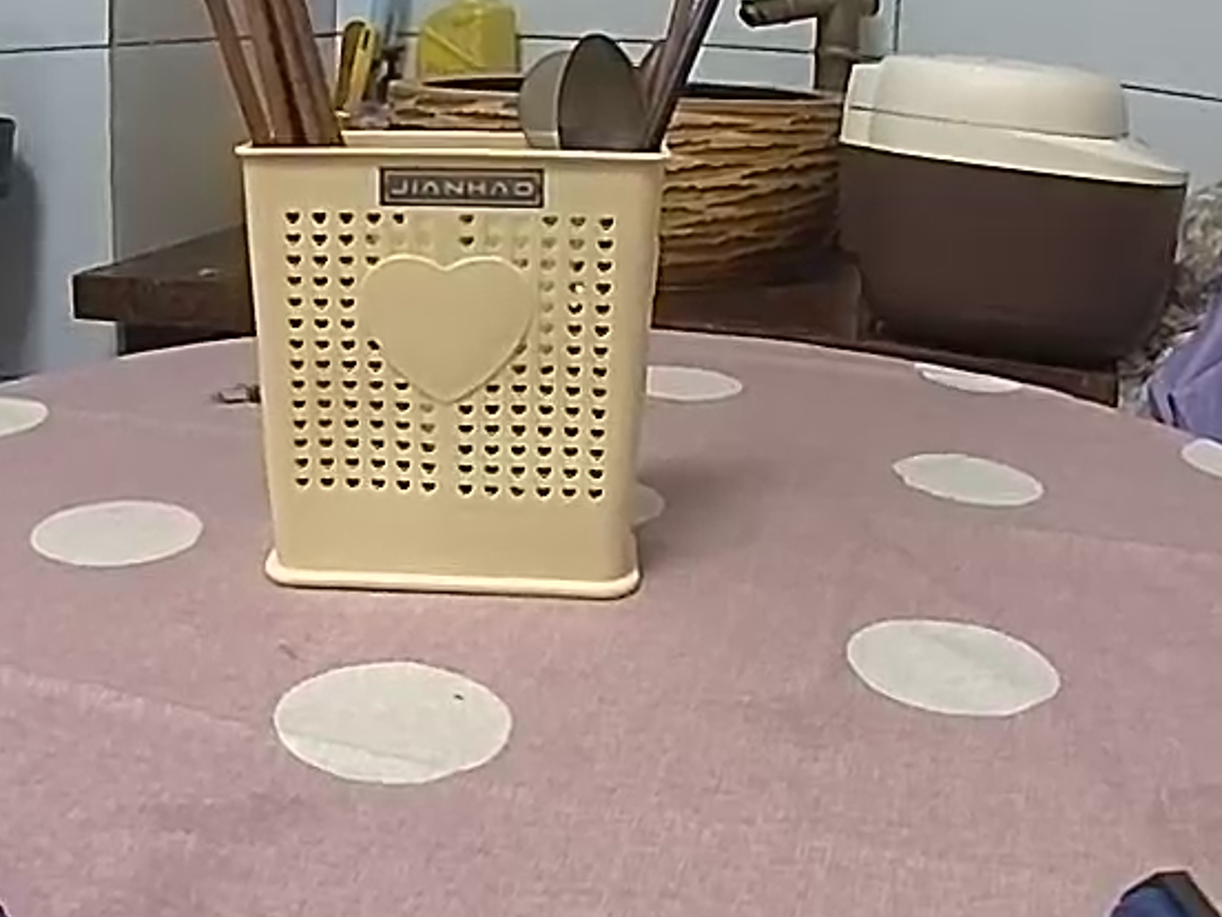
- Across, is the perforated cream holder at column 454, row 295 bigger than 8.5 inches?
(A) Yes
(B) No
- (B)
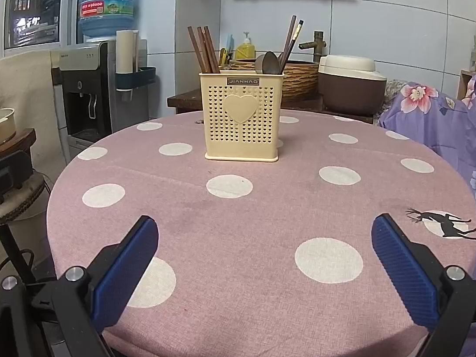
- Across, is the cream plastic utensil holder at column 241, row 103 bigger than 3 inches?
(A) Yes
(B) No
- (A)
